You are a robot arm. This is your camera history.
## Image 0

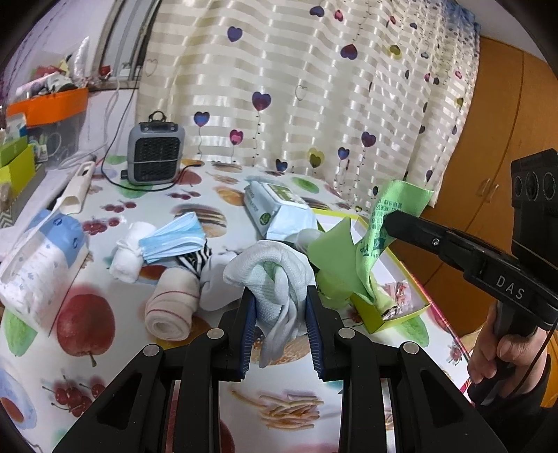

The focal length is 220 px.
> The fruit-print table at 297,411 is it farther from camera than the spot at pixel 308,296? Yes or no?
yes
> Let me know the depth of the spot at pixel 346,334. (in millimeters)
75
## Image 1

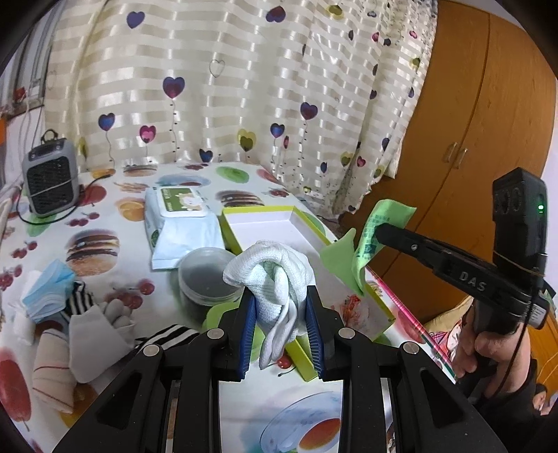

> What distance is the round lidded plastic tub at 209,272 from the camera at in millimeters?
203
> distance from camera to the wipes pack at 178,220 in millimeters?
237
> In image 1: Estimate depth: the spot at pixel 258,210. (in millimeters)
383
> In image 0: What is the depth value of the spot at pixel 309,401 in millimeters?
172
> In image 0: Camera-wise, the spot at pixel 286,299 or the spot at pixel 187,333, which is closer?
spot at pixel 286,299
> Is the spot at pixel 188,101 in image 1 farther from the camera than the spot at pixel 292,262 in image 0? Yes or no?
yes
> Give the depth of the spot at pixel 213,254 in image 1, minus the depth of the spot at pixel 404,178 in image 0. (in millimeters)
-703
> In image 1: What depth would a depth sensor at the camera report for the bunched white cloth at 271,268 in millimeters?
107
